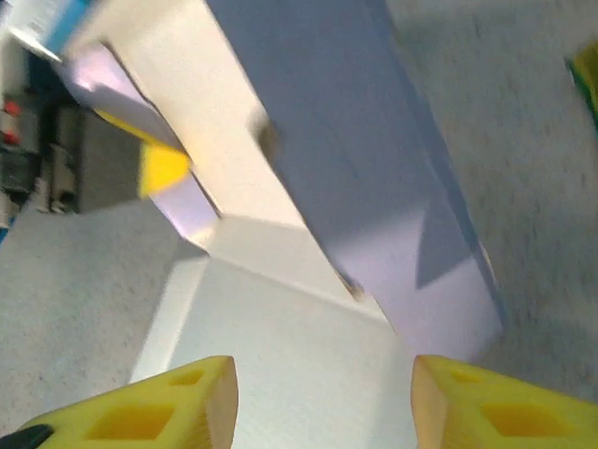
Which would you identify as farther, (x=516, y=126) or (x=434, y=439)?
(x=516, y=126)

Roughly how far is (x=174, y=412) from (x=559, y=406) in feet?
0.194

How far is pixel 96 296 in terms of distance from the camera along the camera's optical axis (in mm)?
413

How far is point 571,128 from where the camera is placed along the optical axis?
211mm

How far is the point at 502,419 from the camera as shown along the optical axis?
7.1 centimetres

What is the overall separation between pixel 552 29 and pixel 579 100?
0.182 feet

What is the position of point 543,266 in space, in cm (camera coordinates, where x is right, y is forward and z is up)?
(10.9, 19.2, -1.9)

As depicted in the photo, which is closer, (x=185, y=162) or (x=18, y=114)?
(x=18, y=114)

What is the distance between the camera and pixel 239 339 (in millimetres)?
271

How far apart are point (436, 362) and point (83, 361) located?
0.370 metres

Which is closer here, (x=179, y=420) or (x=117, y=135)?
(x=179, y=420)

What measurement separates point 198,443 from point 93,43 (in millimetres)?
229

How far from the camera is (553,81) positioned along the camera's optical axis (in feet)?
0.749

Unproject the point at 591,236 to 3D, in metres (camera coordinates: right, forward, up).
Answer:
(0.127, 0.185, -0.005)

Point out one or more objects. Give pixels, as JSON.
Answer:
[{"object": "lid", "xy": [327, 141]}]

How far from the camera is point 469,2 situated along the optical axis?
292 mm

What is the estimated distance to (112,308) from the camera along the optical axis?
387 millimetres

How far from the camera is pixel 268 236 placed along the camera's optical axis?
0.281m
